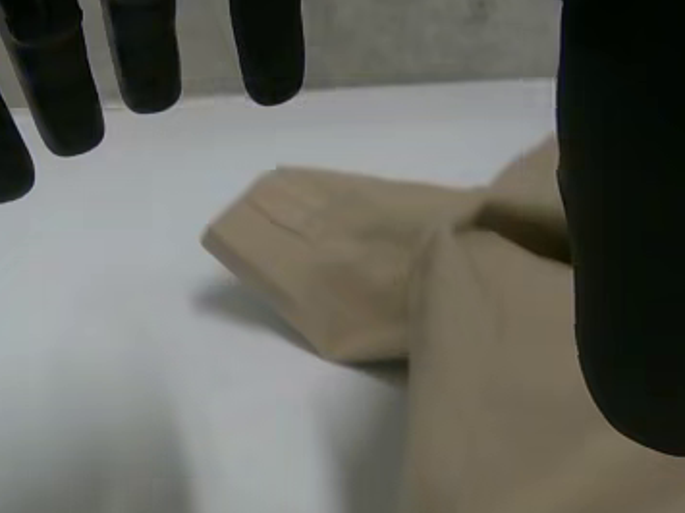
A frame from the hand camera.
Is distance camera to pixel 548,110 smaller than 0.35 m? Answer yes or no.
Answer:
no
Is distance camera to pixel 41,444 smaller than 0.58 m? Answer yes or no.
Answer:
yes
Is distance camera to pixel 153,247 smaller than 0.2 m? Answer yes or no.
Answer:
no
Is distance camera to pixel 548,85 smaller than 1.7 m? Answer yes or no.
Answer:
yes
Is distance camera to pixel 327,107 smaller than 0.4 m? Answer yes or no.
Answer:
no
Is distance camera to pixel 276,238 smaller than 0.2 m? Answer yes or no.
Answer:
no
